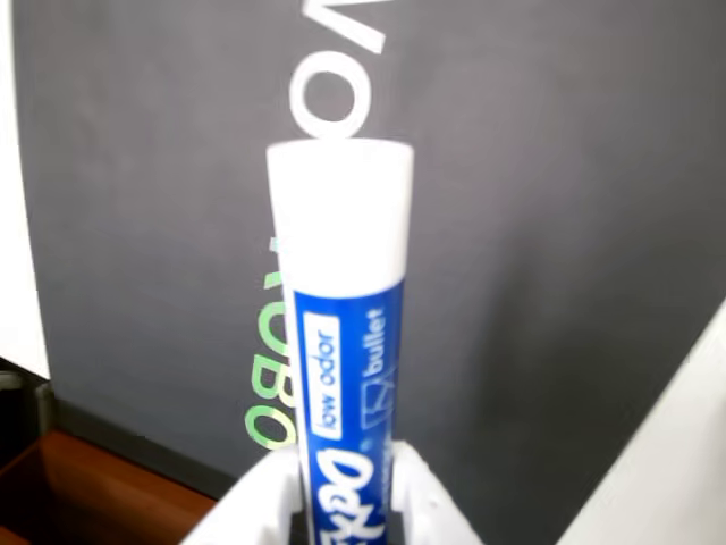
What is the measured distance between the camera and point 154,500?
1.61 meters

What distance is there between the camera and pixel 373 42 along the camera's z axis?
17.4 cm

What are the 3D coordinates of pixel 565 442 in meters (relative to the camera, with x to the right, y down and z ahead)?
(0.112, 0.090, 0.216)

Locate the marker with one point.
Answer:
(343, 341)

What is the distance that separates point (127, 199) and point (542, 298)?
0.24 m

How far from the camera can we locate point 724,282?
169 millimetres

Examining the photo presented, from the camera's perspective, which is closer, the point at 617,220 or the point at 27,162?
the point at 617,220

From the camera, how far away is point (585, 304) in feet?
0.62

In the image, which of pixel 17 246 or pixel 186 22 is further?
pixel 17 246

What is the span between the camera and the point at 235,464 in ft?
0.99

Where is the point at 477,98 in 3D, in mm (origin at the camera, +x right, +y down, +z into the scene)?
(50, -78, 171)

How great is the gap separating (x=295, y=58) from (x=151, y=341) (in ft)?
0.69

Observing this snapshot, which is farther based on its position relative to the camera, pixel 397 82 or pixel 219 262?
pixel 219 262

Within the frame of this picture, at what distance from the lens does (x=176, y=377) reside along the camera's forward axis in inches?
11.21

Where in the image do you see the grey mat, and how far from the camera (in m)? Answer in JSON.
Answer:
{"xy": [546, 226], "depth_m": 0.181}

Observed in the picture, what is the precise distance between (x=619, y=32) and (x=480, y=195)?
0.259ft

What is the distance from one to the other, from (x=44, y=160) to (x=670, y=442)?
39.4 centimetres

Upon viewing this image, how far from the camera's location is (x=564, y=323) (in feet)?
0.64

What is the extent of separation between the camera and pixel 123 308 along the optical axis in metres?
0.27
